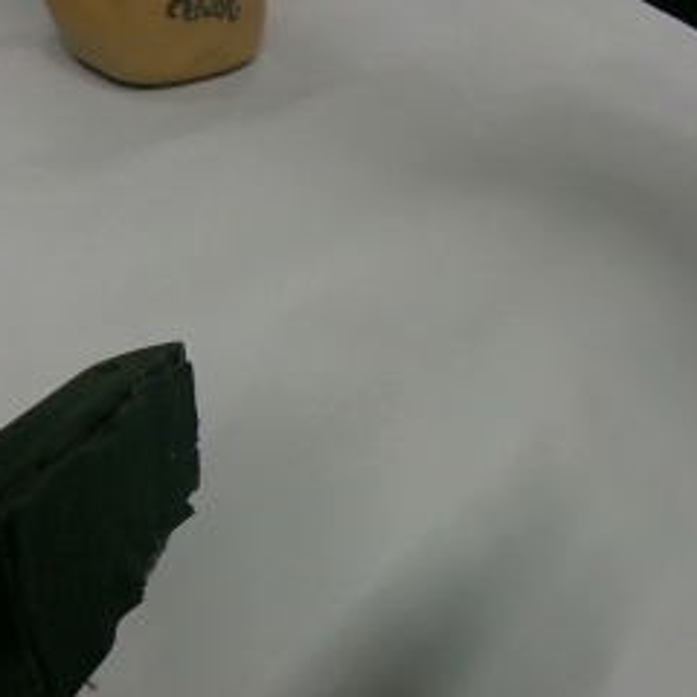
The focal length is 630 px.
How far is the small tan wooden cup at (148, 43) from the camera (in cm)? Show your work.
Physical span ~ 7.4 cm
Endpoints: (65, 43), (259, 43)
Apparent span = 259 - 65 = 194 px
Distance from the camera = focal length * physical span / apparent span = 630 * 7.4 / 194 = 24.0 cm
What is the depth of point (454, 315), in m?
0.210
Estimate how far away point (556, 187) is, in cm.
27.7
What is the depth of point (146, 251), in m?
0.194
